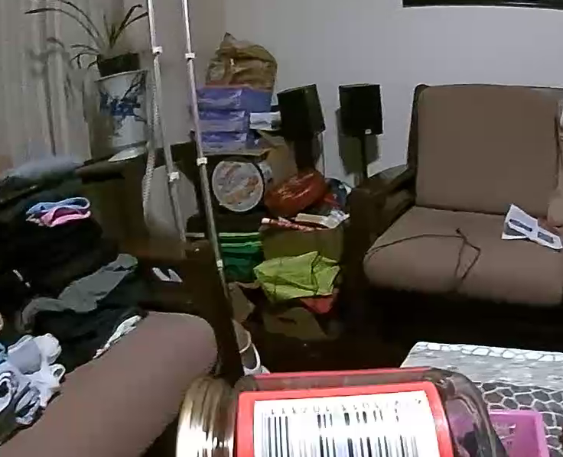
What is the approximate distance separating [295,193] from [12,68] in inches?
45.34

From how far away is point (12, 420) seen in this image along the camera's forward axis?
2.046 feet

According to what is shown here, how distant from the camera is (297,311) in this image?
162.7cm

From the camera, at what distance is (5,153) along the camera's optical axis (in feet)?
4.36

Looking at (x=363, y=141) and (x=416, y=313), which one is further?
(x=363, y=141)

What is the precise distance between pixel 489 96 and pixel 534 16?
42.6 centimetres

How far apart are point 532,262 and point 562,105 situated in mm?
756

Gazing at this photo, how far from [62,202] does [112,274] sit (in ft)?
0.65

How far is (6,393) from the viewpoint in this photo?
61.1 centimetres

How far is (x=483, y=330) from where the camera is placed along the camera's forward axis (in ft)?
4.24

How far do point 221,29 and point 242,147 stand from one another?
0.69 m

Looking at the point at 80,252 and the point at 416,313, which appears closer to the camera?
the point at 80,252

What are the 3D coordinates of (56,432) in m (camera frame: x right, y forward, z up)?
(-0.371, 0.642, -0.304)

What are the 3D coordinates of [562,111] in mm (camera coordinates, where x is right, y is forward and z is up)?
(1013, 1498, 480)

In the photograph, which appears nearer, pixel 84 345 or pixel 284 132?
pixel 84 345

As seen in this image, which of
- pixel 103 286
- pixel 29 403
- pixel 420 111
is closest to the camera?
pixel 29 403

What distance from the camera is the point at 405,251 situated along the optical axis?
4.391 feet

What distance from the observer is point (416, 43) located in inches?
72.53

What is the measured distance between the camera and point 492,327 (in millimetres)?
1275

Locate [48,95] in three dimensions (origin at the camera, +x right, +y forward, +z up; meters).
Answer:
(-0.800, 1.437, 0.479)

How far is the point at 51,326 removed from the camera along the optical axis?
0.82 meters

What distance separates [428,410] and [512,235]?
56.30 inches

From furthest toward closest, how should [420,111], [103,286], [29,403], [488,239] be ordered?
[420,111] > [488,239] > [103,286] > [29,403]
